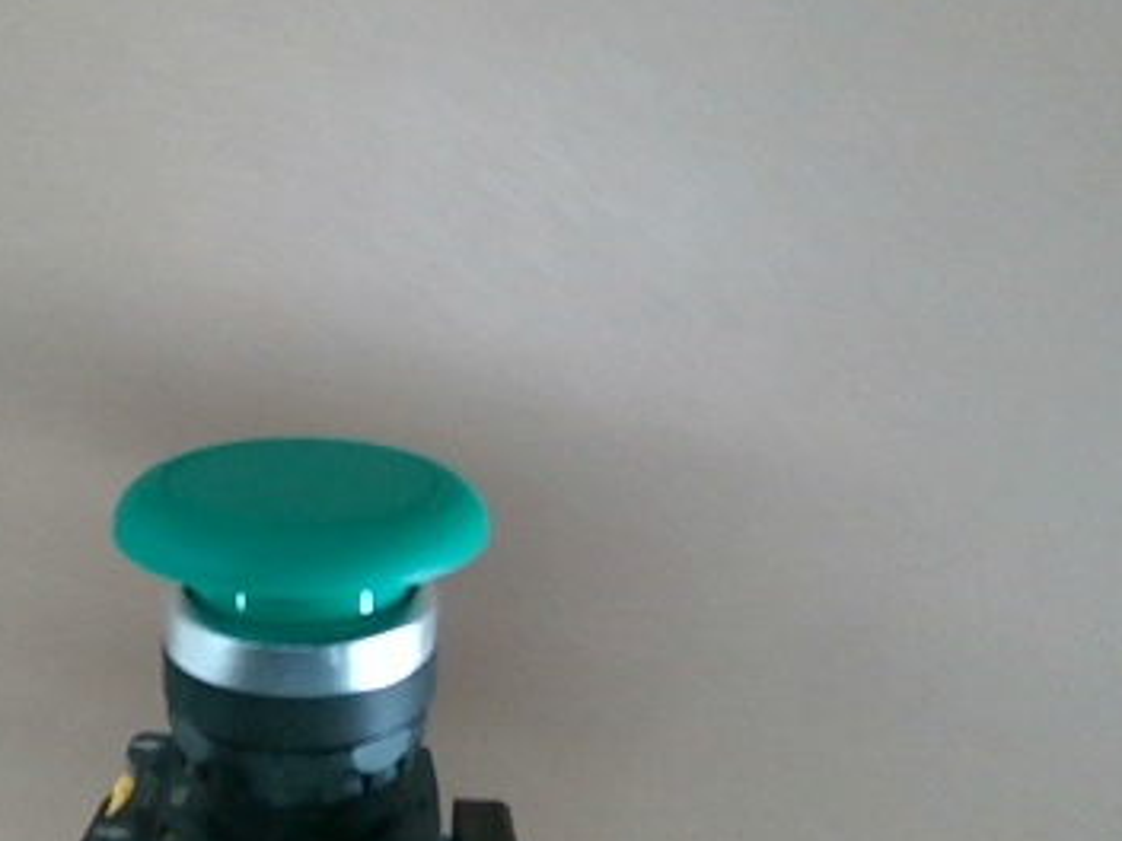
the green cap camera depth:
4.9in
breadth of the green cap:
1.5in
